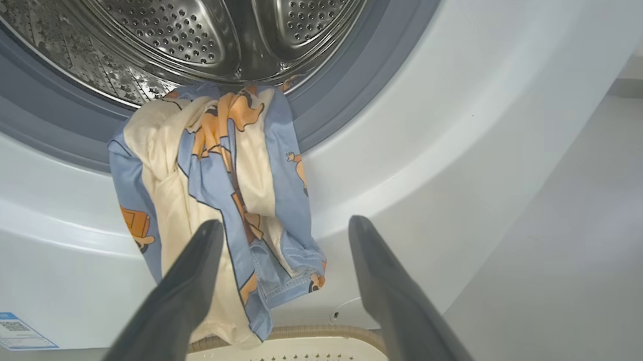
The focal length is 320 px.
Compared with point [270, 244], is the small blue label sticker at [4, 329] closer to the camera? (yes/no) no
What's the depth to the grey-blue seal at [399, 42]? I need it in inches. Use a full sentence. The camera sees the grey-blue seal at [399, 42] at a depth of 7.2 in.
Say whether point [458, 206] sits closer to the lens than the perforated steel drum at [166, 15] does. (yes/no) yes
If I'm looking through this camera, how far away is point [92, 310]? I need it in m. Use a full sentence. Point [92, 310] is at a depth of 0.304 m.
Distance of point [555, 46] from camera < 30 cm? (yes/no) yes
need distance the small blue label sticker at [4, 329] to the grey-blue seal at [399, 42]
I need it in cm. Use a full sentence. Measured in 3D, the distance from the small blue label sticker at [4, 329] to the grey-blue seal at [399, 42] is 47.8 cm.
